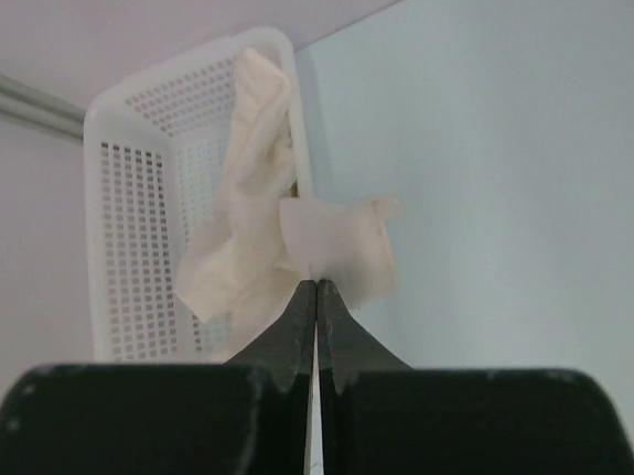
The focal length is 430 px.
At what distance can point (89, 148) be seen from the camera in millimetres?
494

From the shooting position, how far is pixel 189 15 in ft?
1.333

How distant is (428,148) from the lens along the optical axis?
1.419ft

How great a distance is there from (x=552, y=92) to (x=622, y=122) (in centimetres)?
6.4

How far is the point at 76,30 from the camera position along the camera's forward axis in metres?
0.390

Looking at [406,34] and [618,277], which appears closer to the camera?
[618,277]

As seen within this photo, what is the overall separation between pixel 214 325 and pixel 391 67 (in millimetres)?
352

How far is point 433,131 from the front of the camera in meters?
0.432

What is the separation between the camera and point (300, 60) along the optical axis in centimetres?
50.0

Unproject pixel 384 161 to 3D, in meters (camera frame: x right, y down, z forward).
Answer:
(0.070, -0.079, 0.450)

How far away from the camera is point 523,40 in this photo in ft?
1.331

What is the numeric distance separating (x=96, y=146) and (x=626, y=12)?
55.1 cm

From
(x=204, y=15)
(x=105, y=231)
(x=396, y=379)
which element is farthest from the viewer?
(x=105, y=231)

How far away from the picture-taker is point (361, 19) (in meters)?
0.472

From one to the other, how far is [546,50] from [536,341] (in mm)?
269

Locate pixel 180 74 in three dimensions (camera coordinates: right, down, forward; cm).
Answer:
(-14.3, -17.1, 45.2)

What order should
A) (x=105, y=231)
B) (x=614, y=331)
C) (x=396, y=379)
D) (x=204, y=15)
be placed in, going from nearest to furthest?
(x=396, y=379), (x=614, y=331), (x=204, y=15), (x=105, y=231)

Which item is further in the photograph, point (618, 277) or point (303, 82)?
point (303, 82)

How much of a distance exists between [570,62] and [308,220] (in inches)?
14.16

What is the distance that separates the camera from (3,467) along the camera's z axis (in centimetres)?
3.0

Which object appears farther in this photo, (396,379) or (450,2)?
(450,2)

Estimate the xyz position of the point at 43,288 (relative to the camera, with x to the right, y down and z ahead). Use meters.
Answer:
(-0.278, 0.052, 0.436)
